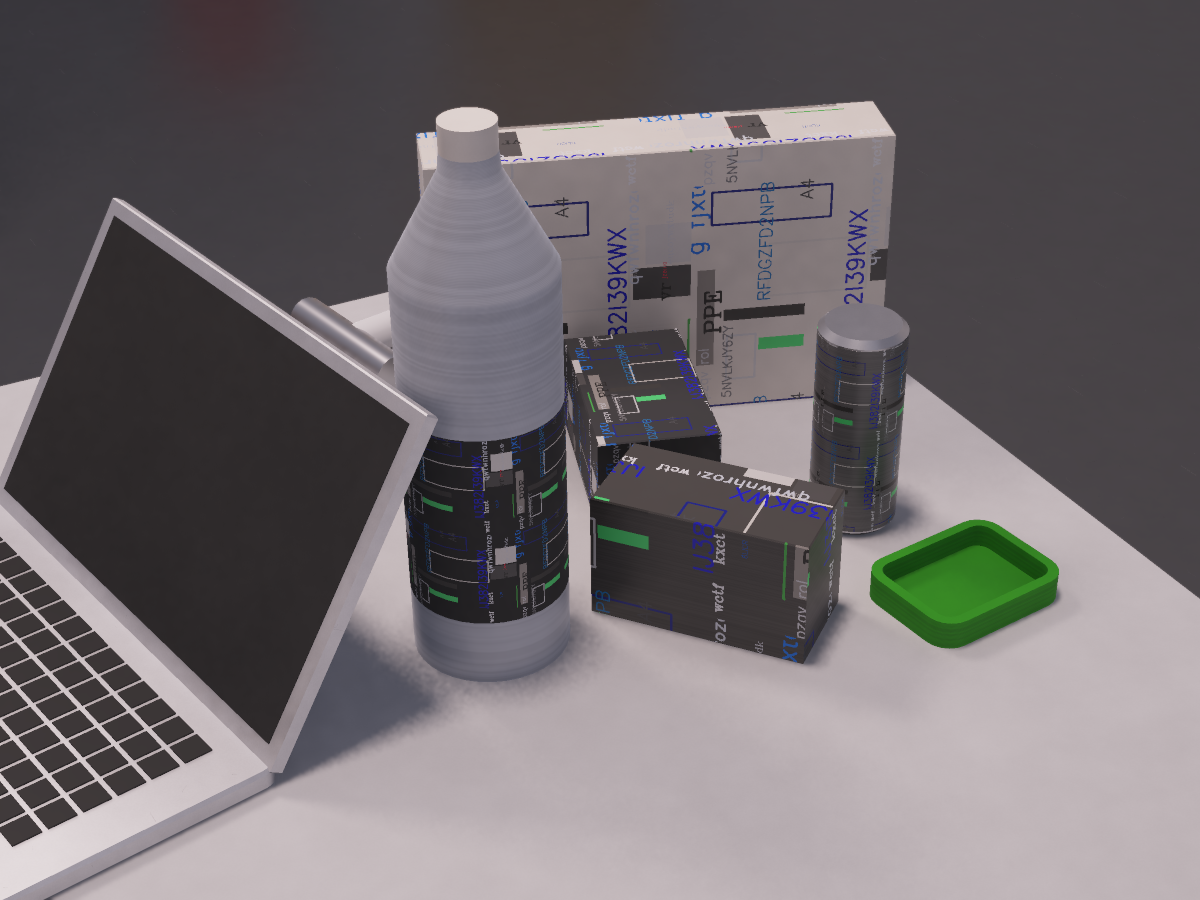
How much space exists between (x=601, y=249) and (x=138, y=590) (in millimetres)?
359

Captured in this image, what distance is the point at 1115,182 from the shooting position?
3.260 m

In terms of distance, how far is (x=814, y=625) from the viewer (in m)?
1.129

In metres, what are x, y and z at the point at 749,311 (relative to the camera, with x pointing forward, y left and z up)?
(1.322, -0.097, 0.090)

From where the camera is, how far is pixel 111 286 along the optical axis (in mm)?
1205

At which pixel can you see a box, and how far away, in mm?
[716, 551], 1108 mm

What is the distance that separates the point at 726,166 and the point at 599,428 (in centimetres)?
18.8

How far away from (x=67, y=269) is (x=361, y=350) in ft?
5.889

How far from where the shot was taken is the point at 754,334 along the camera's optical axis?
1.331 metres

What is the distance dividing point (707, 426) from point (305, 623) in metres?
0.295

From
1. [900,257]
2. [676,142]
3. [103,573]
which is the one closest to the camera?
[103,573]

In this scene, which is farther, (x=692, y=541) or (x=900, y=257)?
(x=900, y=257)

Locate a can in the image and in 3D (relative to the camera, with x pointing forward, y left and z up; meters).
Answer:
[860, 410], at (1.177, -0.150, 0.023)

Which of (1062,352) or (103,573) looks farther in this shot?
(1062,352)

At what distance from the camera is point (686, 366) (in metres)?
1.274

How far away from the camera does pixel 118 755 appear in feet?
3.435

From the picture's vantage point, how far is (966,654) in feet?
3.708

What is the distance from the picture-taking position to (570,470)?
1.293m

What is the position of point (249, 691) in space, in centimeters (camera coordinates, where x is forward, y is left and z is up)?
(105.8, 18.2, -12.5)
